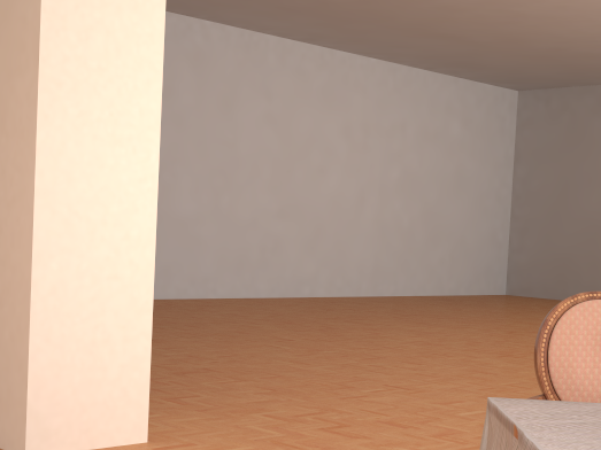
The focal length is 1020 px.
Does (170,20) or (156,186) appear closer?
(156,186)

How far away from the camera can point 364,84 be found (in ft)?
56.1

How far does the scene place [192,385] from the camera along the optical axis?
6.76m

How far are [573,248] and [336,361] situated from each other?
461 inches

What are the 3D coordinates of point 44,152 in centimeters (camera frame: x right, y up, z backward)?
(-112, 32, -449)

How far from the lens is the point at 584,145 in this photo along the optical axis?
1903 cm

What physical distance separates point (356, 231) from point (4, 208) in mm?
12636

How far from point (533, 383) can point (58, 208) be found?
173 inches

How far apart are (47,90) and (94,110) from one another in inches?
9.9

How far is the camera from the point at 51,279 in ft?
14.9

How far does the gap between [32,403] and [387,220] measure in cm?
1345

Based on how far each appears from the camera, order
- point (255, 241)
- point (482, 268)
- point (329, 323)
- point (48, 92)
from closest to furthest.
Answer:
point (48, 92), point (329, 323), point (255, 241), point (482, 268)

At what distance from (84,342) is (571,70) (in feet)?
47.0

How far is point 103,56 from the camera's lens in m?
4.69

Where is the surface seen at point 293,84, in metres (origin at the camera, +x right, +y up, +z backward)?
(-0.11, 2.18, -15.99)

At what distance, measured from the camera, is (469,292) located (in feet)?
63.3

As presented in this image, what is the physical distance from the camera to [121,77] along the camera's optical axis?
4756 millimetres

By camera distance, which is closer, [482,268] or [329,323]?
[329,323]

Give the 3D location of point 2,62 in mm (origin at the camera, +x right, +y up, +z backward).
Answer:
(-1359, 740, -4701)

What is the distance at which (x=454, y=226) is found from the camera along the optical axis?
18.9 meters

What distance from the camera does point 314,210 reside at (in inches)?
645

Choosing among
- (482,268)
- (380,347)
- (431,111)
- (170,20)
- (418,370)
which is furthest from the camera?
(482,268)

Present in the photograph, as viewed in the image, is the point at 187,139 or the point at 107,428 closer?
the point at 107,428
